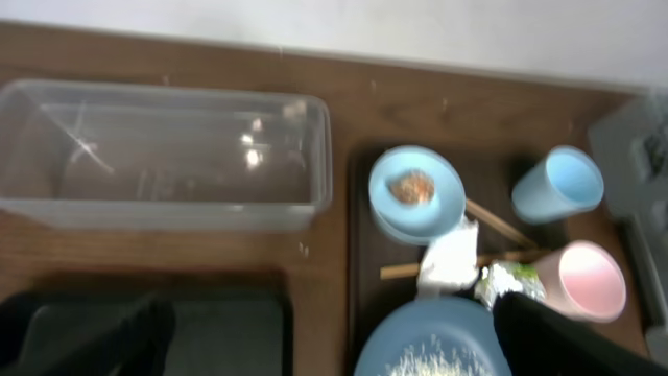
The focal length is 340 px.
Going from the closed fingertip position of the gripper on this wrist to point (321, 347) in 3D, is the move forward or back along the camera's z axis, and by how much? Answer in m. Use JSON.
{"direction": "forward", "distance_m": 0.267}

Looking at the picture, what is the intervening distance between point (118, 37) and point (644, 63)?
0.84 meters

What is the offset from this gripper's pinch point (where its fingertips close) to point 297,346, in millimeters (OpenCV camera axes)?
(-40, 134, 264)

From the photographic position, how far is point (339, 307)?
1.255ft

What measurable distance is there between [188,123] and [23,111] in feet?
0.50

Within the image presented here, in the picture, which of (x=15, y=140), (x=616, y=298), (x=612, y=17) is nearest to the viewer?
(x=15, y=140)

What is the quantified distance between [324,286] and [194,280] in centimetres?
14.3

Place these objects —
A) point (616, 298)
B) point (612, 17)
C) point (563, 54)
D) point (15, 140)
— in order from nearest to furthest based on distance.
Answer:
point (15, 140), point (616, 298), point (612, 17), point (563, 54)

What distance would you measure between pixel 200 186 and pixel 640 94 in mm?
779

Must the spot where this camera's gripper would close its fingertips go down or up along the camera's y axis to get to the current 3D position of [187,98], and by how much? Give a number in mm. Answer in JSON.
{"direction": "up", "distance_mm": 132}

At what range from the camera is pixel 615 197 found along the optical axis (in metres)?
0.49

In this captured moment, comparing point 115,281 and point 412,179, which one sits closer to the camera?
point 115,281

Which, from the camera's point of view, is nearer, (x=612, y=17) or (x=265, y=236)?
(x=265, y=236)

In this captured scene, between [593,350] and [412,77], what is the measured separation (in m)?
0.53

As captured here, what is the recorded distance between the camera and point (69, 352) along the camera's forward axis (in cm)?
6.1

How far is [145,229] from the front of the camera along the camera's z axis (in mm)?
379

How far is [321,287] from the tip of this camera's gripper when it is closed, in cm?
30.5

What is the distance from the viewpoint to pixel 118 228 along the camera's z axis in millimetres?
373

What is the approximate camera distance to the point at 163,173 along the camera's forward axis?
16.18 inches

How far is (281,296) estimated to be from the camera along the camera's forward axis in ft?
1.24

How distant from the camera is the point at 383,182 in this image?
427 mm

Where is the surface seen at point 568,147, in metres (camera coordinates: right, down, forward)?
(0.373, -0.066, 0.540)

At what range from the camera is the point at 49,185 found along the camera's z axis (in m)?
0.38

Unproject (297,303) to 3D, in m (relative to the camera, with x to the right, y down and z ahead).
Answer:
(-0.043, 0.128, 0.378)

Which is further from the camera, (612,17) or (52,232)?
(612,17)

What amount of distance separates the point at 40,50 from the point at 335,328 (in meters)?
0.53

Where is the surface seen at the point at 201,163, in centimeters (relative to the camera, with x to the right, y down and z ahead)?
(-16.8, -3.2, 42.4)
